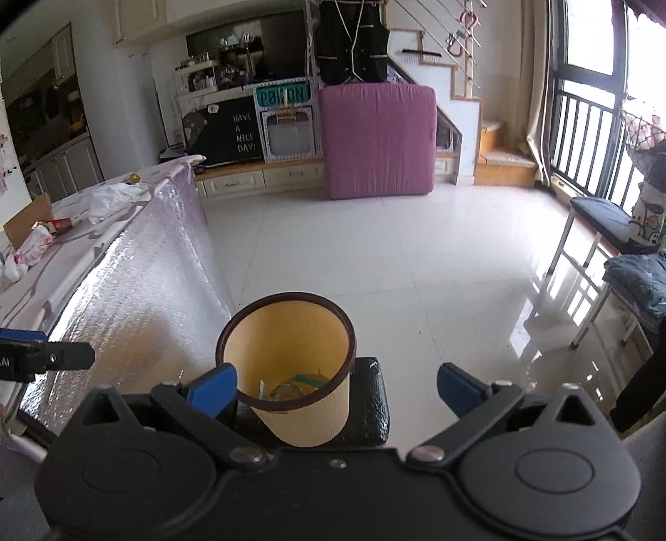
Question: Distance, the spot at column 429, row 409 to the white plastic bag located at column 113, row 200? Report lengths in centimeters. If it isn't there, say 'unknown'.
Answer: About 101.6 cm.

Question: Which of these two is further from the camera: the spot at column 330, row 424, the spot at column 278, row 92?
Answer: The spot at column 278, row 92.

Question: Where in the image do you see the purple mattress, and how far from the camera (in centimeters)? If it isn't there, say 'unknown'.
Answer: column 378, row 142, 178.9 cm

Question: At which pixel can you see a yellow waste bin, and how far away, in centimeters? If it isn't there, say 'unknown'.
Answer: column 300, row 346, 68.8 cm

